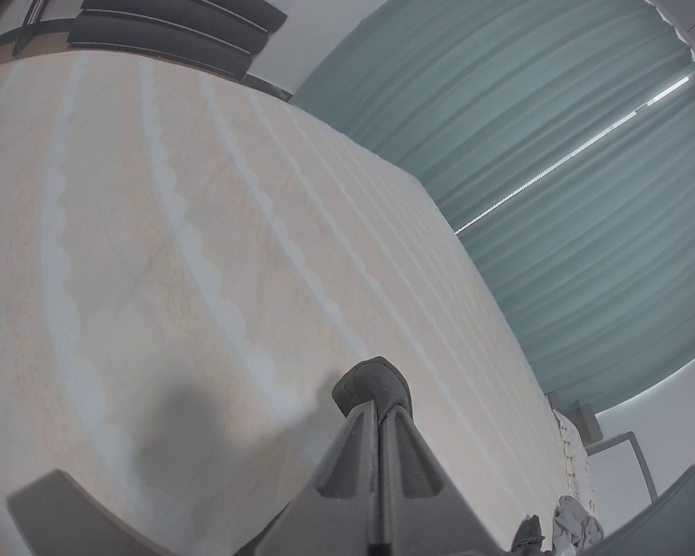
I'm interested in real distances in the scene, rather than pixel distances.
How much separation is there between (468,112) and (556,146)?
53.4 cm

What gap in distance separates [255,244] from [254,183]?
72 mm

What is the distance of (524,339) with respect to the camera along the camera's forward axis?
1.140 meters

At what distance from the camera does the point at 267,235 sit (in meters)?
0.178

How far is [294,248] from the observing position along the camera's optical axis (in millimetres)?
192

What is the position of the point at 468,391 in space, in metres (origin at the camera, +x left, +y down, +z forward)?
(-0.164, 0.157, 0.270)

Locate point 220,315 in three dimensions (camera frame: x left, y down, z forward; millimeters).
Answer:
(71, 20, 120)

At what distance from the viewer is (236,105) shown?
241 mm

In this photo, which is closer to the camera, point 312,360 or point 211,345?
point 211,345

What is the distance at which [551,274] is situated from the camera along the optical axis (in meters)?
0.996

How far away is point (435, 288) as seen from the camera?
0.380 metres

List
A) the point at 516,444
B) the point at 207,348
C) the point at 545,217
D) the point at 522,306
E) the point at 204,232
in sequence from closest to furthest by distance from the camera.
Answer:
the point at 207,348 < the point at 204,232 < the point at 516,444 < the point at 545,217 < the point at 522,306

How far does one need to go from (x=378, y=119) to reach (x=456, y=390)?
163.8 cm

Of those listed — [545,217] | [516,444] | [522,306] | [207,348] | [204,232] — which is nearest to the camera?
[207,348]

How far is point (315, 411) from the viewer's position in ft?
0.408

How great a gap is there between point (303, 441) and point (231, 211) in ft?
0.525

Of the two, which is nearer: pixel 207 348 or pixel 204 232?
pixel 207 348

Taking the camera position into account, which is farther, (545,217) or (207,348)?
(545,217)

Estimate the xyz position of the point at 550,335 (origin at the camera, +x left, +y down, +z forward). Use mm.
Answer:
(-1219, 345, 1055)

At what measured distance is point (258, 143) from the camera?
235 millimetres

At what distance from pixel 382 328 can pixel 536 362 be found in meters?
1.561

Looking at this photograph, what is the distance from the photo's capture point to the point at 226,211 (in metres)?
0.160

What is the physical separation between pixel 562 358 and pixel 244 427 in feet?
5.723
